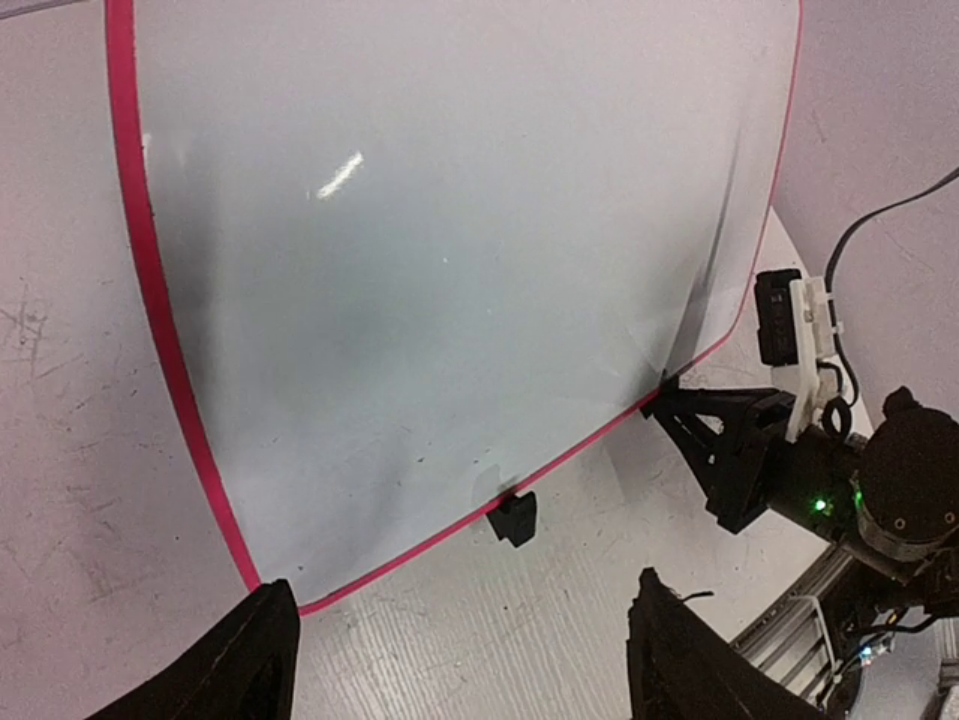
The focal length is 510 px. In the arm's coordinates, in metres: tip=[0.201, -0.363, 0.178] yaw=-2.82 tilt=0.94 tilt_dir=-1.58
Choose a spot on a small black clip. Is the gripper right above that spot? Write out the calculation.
Small black clip: pixel (511, 518)
Spot straight below the gripper: (350, 583)
Error right in the image ≈ 0.079 m
Error up in the image ≈ 0.033 m
Image right, in the arm's axes = (cos(yaw), sin(yaw)) = (cos(-2.82), sin(-2.82)) = (-0.949, -0.316)
Image up, in the arm's axes = (-sin(yaw), cos(yaw)) = (0.316, -0.949)
Move = error right * image right + error up * image up = 0.079 * (-0.949, -0.316) + 0.033 * (0.316, -0.949) = (-0.065, -0.056) m
New position = tip + move = (0.201, -0.363) + (-0.065, -0.056) = (0.136, -0.419) m
Distance to move = sqrt((-0.065)^2 + (-0.056)^2) = 0.086 m
Lined up (within 0.02 m)? 0.086 >= 0.02, so no
